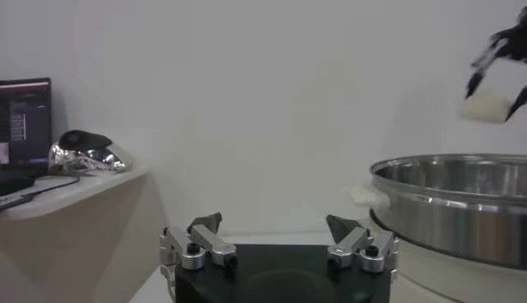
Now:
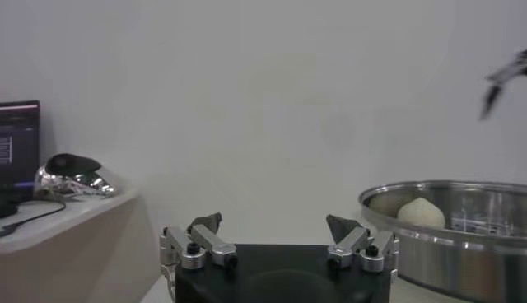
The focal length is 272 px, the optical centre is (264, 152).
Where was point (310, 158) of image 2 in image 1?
[320, 135]
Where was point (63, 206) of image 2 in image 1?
[77, 179]
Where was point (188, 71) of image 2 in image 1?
[197, 46]
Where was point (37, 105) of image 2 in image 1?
[48, 82]
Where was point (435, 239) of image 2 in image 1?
[448, 203]
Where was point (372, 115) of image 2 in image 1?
[384, 91]
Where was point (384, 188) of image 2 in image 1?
[396, 162]
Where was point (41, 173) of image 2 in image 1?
[54, 149]
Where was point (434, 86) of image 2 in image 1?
[449, 59]
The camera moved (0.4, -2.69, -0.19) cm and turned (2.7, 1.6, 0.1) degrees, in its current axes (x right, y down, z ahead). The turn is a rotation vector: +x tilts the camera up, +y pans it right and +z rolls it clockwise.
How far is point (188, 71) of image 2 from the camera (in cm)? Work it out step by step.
Same point in image 1: (197, 46)
Lens distortion: small
With the camera's turn undone = (197, 46) rotated by (-2.7, -1.6, -0.1) degrees = (190, 60)
Shift in y = 60 − 71 = -11 px
Pixels from centre = 60 − 152 = -92 px
Depth = (focal length × move down − pixels from centre × move ahead) ÷ shift = (272 × (-2.69) − (-92) × (-0.19)) ÷ (-11) = (-731.68 − 17.48) ÷ (-11) = -749.16 ÷ (-11) = 68.1 cm
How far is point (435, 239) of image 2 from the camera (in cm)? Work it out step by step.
Same point in image 1: (448, 203)
Lens distortion: small
With the camera's turn undone = (448, 203) rotated by (-2.7, -1.6, -0.1) degrees = (439, 215)
Shift in y = 215 − 239 = -24 px
Pixels from centre = 215 − 152 = 63 px
Depth = (focal length × move down − pixels from centre × move ahead) ÷ shift = (272 × (-2.69) − 63 × (-0.19)) ÷ (-24) = (-731.68 − (-11.97)) ÷ (-24) = -719.71 ÷ (-24) = 30.0 cm
